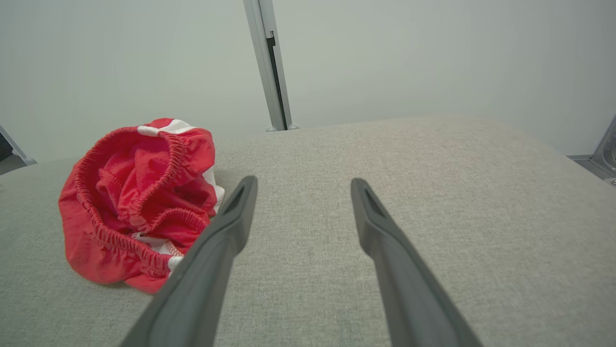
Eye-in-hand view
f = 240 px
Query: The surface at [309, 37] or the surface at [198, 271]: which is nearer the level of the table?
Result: The surface at [309, 37].
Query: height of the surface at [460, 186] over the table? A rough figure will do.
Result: ~0 centimeters.
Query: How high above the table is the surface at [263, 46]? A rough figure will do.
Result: ~9 centimeters.
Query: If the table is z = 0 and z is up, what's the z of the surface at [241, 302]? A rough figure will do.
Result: ~0 centimeters.
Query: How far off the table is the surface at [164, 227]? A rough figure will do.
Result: ~4 centimeters.
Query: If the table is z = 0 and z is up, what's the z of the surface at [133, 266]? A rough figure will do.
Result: ~2 centimeters.
